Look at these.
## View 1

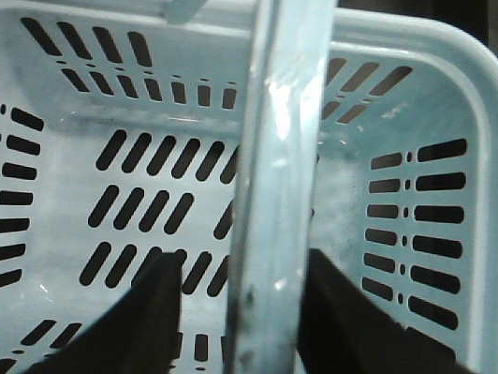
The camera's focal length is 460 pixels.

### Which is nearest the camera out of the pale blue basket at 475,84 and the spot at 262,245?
the spot at 262,245

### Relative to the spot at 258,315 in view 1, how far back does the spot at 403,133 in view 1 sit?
approx. 7.7 inches

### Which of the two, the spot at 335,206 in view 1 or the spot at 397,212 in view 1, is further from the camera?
the spot at 335,206 in view 1

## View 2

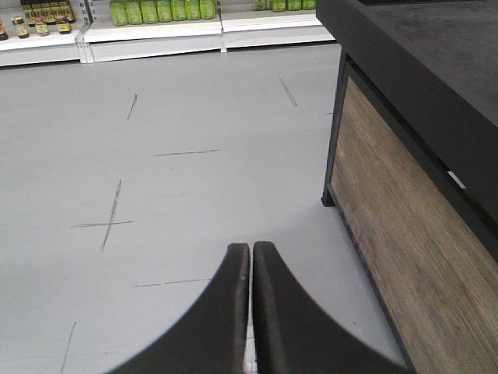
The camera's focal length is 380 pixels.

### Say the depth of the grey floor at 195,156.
approx. 68.4 inches

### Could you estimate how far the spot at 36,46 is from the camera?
approx. 99.5 inches

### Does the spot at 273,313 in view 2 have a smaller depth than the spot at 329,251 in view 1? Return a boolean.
true

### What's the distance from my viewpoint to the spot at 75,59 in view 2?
approx. 105.3 inches

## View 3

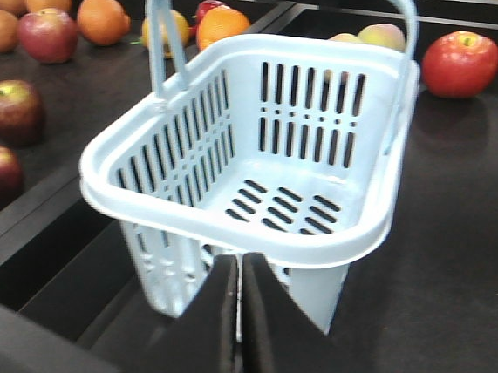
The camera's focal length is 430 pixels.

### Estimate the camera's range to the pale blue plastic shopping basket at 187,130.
approx. 15.9 inches

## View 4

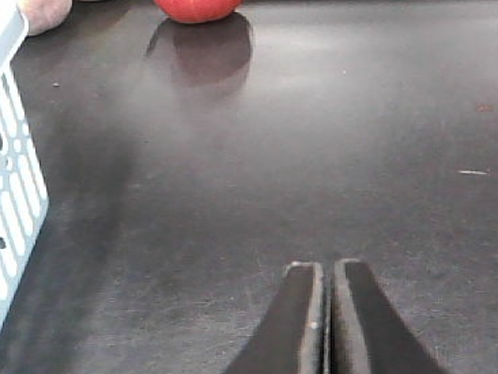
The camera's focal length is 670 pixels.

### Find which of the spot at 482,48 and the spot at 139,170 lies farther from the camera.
the spot at 482,48

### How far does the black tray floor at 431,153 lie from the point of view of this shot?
approx. 19.7 inches

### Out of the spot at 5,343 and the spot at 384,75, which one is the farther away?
the spot at 384,75

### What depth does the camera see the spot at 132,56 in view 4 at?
approx. 25.9 inches

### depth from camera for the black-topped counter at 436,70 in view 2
approx. 22.4 inches

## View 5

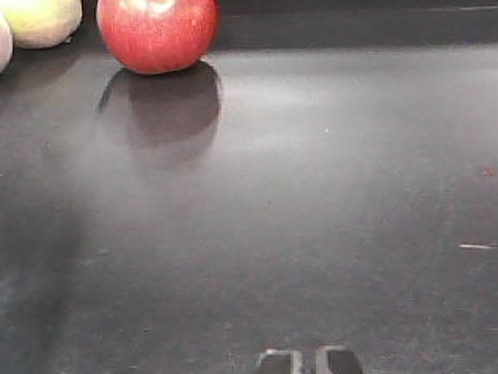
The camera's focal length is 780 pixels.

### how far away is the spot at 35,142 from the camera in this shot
approx. 24.7 inches

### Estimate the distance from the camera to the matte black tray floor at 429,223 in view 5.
approx. 19.9 inches

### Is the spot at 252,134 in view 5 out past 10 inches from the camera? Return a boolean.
true

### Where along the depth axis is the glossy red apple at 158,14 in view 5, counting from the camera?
approx. 25.9 inches

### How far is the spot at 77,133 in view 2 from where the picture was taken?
approx. 75.9 inches

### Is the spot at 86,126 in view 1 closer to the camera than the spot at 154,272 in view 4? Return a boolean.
true

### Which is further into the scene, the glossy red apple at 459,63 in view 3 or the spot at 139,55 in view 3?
the spot at 139,55 in view 3

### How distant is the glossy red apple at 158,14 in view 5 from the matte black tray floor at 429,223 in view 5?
approx. 11.7 inches

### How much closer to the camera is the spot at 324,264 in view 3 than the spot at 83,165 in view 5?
14.9 inches

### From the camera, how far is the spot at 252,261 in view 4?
approx. 17.1 inches

